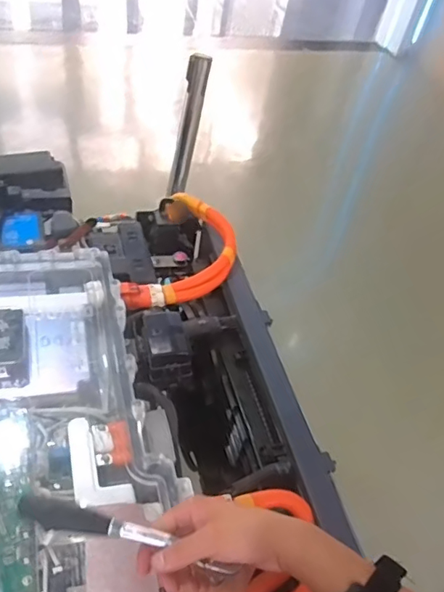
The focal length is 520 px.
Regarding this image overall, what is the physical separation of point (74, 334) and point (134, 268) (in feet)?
0.824

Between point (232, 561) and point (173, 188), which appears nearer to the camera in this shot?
point (232, 561)

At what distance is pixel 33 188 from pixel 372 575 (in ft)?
3.285

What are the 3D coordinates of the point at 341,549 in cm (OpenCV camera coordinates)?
(9.3, 19.7, 38.8)

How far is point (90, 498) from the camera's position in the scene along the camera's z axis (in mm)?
591

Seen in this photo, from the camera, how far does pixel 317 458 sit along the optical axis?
0.724 m

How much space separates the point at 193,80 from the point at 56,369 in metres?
1.209

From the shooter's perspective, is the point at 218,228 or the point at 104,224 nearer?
the point at 218,228

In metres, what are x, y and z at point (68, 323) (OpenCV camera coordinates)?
(-0.244, 0.045, 0.803)

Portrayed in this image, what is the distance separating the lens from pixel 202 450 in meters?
1.045

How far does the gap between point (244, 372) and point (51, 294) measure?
0.350 metres

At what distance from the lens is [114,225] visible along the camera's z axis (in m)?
1.128

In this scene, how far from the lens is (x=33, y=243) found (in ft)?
3.174

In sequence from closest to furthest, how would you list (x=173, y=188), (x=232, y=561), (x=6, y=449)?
(x=232, y=561) → (x=6, y=449) → (x=173, y=188)

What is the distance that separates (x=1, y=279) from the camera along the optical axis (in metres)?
0.803

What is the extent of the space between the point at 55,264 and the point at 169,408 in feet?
1.041

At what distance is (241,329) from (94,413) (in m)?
0.310

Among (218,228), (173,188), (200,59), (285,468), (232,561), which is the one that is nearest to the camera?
(232,561)

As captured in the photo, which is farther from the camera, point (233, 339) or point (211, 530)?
point (233, 339)

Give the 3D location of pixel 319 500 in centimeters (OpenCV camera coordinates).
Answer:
(13.0, 27.4, 67.6)

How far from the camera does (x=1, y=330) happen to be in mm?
718

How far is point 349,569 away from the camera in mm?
378

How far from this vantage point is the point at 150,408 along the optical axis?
2.358ft
